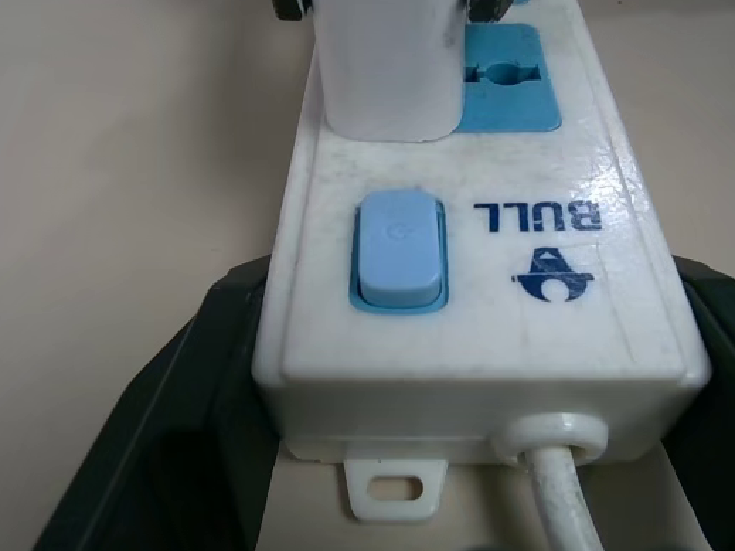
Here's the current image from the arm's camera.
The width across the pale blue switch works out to 0.011 meters.
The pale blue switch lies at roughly 0.074 meters from the camera.
